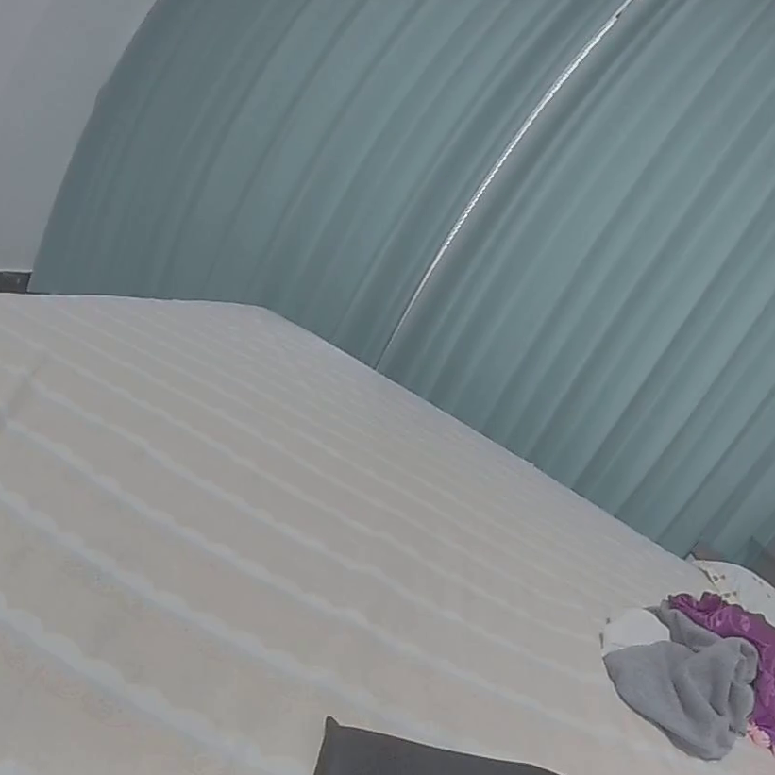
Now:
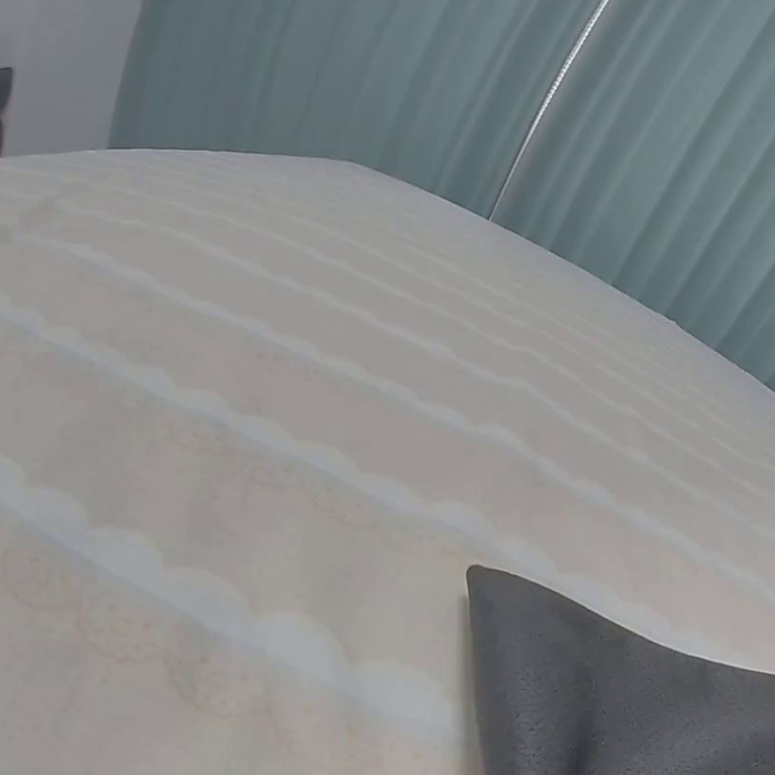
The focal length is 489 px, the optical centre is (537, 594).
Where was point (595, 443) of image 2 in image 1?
[420, 611]
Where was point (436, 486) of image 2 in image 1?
[310, 655]
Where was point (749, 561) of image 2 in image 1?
[527, 687]
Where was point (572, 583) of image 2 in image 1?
[387, 712]
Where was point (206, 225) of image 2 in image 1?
[148, 420]
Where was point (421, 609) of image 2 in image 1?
[300, 728]
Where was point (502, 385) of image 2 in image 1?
[358, 571]
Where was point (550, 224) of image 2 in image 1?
[433, 369]
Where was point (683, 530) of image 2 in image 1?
[475, 671]
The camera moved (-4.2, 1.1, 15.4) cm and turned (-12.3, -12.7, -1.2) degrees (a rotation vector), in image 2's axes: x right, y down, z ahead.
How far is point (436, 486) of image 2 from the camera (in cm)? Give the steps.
In image 1: (310, 655)
Lens distortion: too large to triangulate
Depth by eye ~ 19.0 cm
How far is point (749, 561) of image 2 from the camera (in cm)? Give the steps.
In image 1: (527, 687)
Lens distortion: too large to triangulate
Depth by eye ~ 28.7 cm
